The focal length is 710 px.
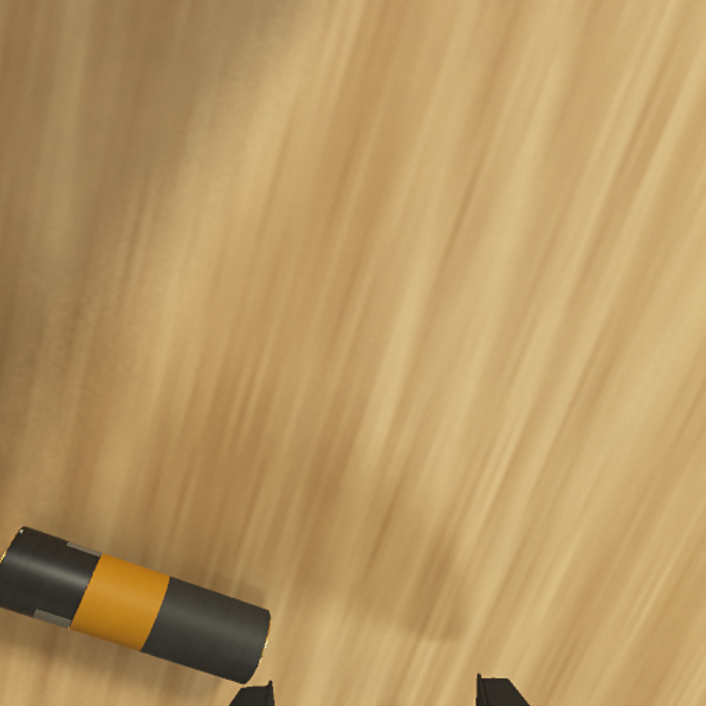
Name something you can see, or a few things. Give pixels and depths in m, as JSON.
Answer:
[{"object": "battery", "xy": [129, 605], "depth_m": 0.128}]

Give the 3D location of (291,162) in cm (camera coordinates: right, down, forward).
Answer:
(-1.0, -3.1, 11.7)

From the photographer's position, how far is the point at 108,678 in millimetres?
149

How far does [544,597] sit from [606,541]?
0.059ft

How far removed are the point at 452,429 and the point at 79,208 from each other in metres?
0.077

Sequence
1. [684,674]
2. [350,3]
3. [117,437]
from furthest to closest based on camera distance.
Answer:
[684,674]
[117,437]
[350,3]

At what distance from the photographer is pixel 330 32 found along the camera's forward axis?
0.364 feet

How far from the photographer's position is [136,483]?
0.441 feet

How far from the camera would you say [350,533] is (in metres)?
0.141

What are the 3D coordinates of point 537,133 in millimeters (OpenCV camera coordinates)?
(31, -37, 118)

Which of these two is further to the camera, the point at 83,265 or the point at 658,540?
the point at 658,540

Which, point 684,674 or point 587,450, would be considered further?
point 684,674

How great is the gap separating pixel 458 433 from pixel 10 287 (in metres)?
0.084

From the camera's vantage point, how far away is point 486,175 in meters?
0.120

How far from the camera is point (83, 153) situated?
114 mm

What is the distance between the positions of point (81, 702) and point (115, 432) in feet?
0.211

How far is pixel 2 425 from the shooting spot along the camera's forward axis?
5.07 inches

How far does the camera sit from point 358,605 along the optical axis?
0.147 meters
